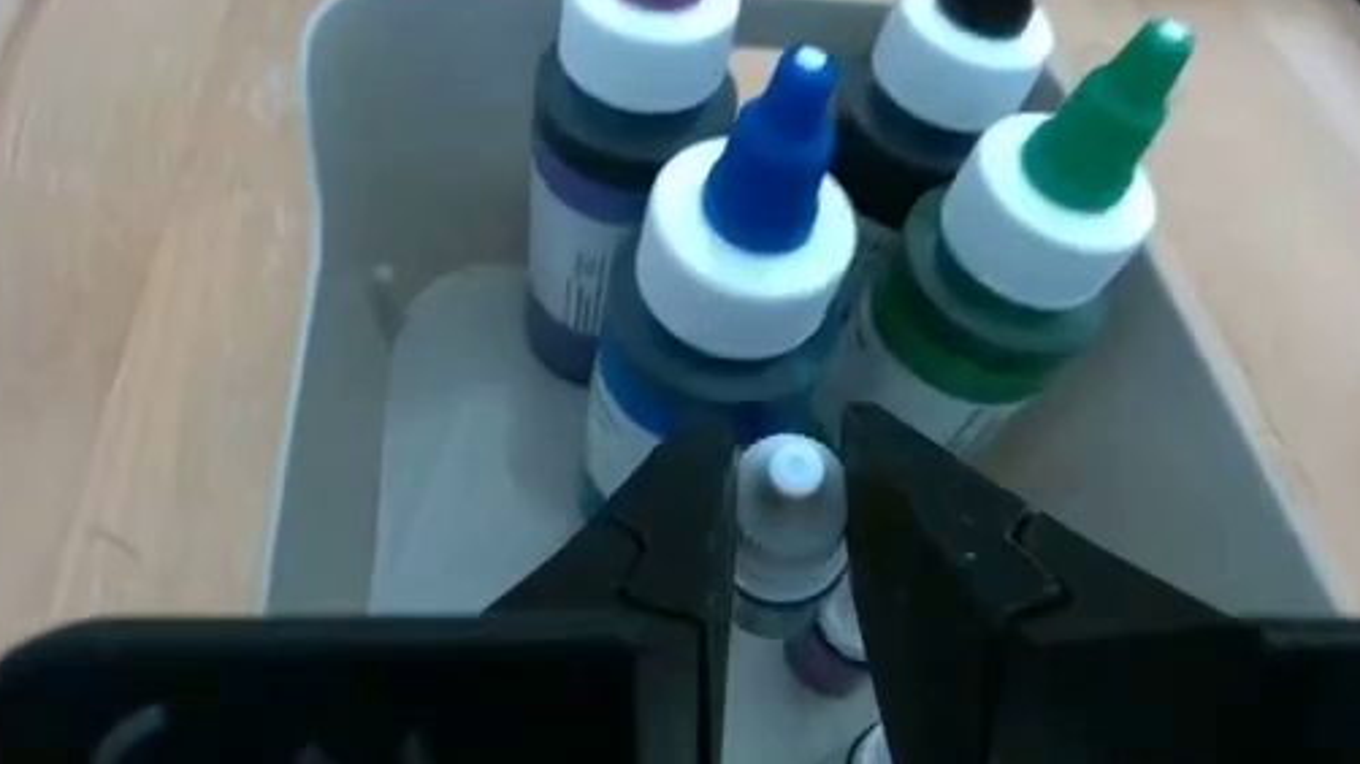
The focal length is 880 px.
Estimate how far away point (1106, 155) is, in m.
0.112
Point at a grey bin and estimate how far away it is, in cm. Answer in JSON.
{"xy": [1125, 453], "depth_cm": 14.4}
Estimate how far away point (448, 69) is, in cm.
16.8
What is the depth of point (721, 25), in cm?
13.1
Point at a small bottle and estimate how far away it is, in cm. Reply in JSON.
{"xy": [982, 310], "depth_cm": 12.9}
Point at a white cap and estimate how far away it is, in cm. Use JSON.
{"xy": [1036, 250], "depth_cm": 11.8}
